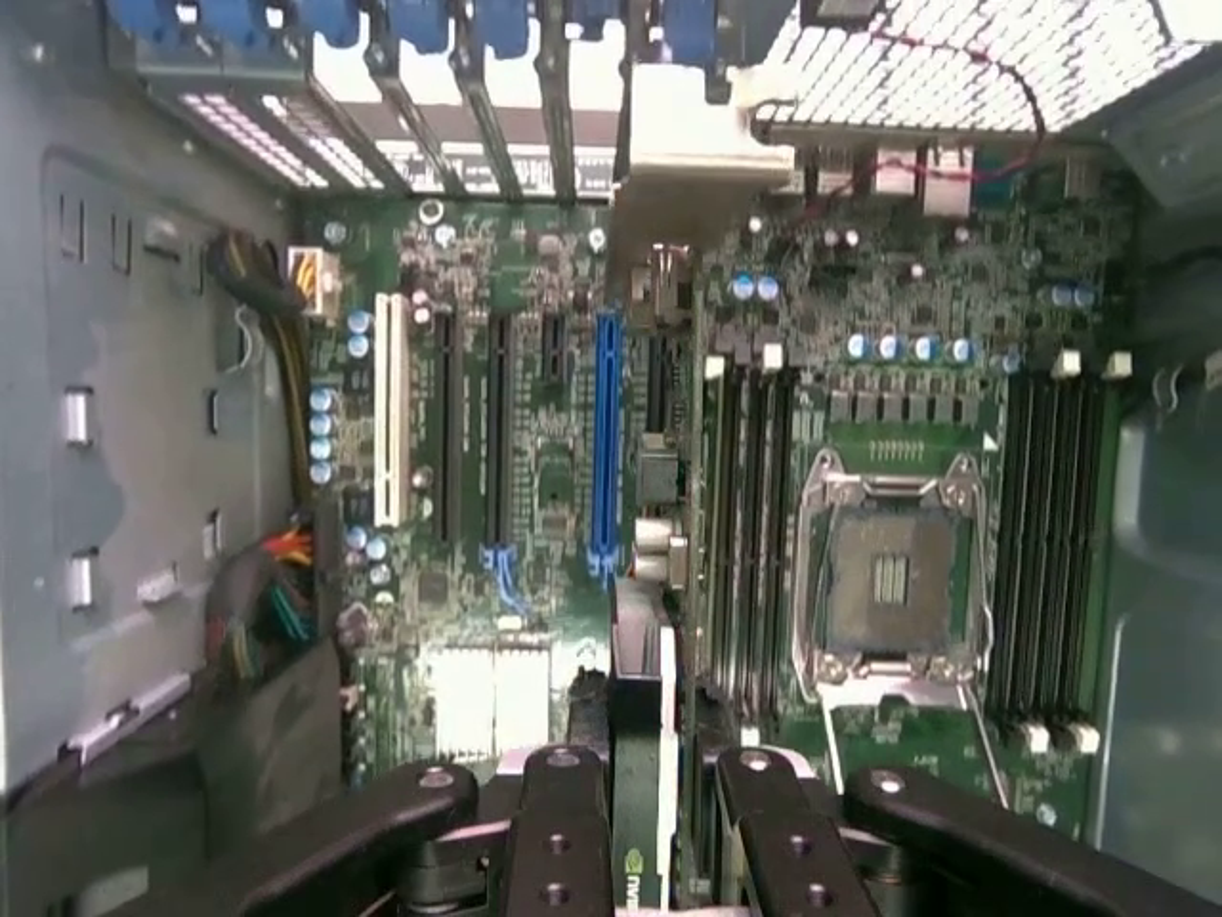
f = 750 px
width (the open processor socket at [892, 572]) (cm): 8
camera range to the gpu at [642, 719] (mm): 126
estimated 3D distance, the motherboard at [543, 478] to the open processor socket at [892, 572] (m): 0.15
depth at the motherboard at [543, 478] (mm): 296
